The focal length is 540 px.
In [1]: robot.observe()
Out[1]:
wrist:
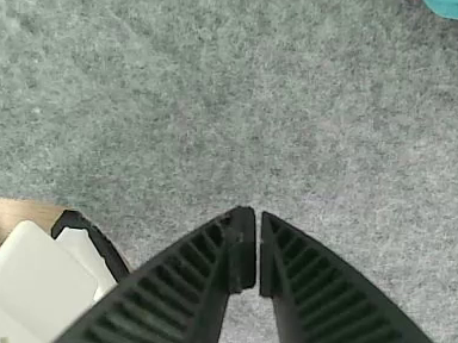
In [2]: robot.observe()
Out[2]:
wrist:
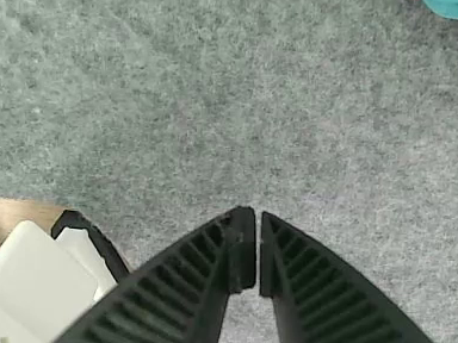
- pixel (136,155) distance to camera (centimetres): 23
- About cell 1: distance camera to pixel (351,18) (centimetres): 20
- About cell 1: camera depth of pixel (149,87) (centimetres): 22
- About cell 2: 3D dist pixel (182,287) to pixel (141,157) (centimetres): 13
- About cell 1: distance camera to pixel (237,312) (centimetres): 27
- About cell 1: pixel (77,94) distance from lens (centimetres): 22
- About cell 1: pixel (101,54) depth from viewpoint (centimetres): 22
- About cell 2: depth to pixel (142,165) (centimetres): 24
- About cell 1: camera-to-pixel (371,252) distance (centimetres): 25
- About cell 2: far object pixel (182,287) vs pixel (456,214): pixel (456,214)
